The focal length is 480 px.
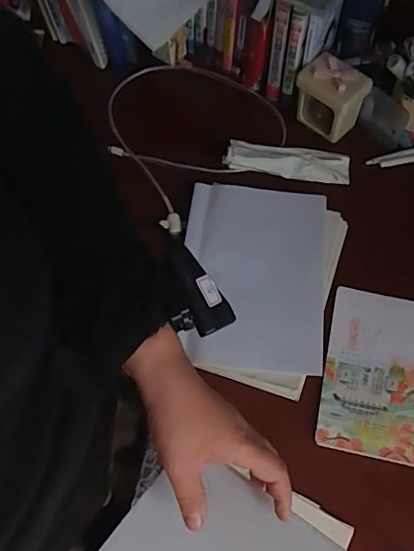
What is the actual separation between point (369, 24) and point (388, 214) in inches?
10.62

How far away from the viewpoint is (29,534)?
33.6 centimetres

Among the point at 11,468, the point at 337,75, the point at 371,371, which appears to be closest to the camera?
the point at 11,468

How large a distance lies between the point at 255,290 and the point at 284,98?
332mm

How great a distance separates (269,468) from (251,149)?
0.468 meters

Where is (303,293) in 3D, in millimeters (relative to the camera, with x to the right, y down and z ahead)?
(130, 25, 630)

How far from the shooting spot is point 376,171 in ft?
2.332

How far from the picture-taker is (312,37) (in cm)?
66.3

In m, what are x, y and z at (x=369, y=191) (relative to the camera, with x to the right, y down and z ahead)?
(0.243, -0.125, 0.694)

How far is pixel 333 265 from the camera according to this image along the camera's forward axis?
63.1 cm

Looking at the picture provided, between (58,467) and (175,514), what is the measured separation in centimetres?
10.6

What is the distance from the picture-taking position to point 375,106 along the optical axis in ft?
2.334

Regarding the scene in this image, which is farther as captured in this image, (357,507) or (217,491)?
(357,507)

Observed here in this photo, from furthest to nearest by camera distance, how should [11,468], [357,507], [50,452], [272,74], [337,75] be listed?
[272,74]
[337,75]
[357,507]
[50,452]
[11,468]

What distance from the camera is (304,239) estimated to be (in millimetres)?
645

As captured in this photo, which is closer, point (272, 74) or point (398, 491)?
point (398, 491)

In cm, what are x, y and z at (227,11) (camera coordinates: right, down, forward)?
(3.3, -39.7, 72.5)

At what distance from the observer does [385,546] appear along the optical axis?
48.6cm

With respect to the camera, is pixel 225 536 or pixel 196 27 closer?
pixel 225 536

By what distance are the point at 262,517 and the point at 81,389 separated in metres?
0.181

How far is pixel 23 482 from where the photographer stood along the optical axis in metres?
0.321

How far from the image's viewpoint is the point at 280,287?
640mm

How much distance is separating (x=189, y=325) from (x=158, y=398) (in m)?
0.059
